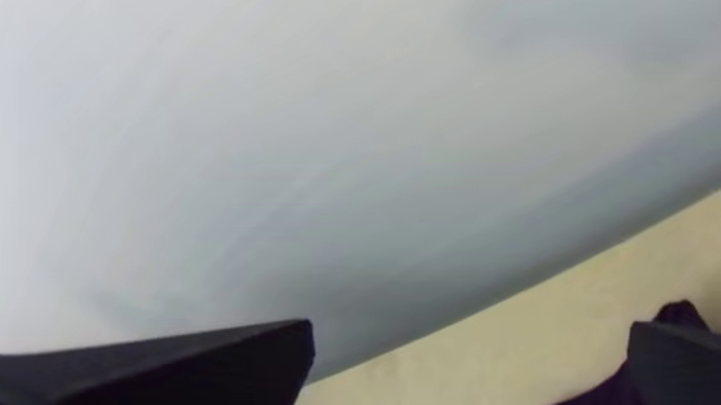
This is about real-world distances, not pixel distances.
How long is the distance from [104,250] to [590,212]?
53.1 cm

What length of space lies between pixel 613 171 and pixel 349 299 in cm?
33.2

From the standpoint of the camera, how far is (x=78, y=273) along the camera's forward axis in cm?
60.5

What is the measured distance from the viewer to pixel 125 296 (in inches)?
25.21

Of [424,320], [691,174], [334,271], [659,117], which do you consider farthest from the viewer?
[424,320]

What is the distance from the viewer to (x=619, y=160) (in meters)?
0.412

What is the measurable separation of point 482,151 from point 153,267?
1.305 feet

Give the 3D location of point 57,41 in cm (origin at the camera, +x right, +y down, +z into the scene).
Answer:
(-23.9, -11.8, 34.0)

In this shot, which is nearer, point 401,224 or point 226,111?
point 226,111

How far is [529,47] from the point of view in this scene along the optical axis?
33.4 cm

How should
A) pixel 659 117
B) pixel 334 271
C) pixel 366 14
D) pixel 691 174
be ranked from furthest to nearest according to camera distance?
pixel 334 271 > pixel 691 174 > pixel 659 117 > pixel 366 14

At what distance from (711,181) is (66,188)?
0.641 m

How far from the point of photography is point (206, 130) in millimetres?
410

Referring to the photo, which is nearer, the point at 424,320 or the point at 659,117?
the point at 659,117

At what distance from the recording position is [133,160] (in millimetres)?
441

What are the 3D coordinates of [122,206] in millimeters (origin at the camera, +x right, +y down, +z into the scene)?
(-243, 4, 492)

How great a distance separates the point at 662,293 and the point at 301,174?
0.299 m

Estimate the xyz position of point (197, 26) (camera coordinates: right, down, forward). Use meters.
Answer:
(-0.116, -0.118, 0.334)

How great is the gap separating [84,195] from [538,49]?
1.448 feet

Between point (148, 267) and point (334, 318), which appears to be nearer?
point (148, 267)

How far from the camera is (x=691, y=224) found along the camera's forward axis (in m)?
0.264

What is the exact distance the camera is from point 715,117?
363 mm

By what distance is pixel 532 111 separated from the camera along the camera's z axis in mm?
379
